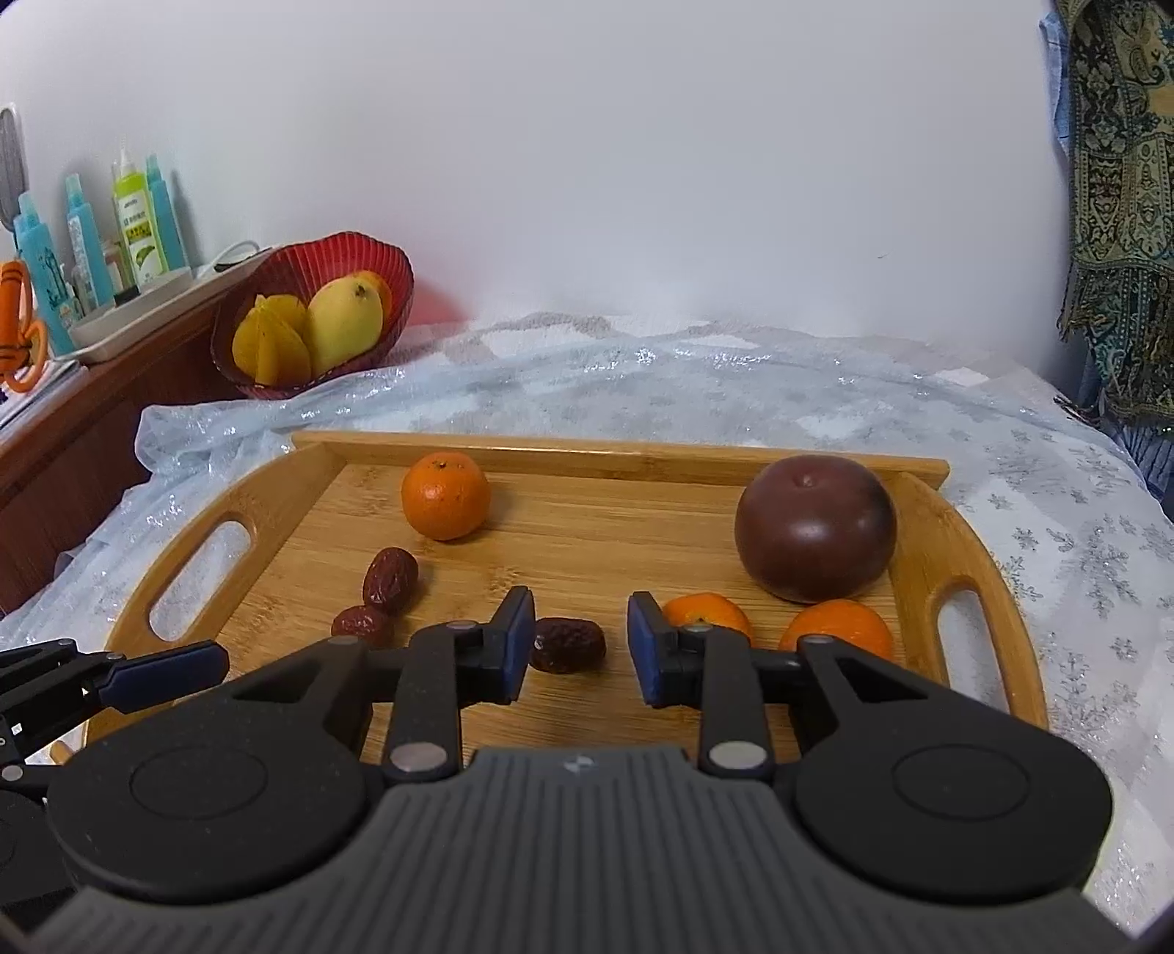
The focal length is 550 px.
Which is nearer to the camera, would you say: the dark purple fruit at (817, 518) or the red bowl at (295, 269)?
The dark purple fruit
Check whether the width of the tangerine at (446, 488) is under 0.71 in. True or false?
False
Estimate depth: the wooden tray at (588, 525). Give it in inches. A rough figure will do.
Around 10 in
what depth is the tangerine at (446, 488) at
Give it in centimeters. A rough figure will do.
Around 24 cm
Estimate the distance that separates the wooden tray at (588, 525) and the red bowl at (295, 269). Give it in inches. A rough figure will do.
Around 20 in
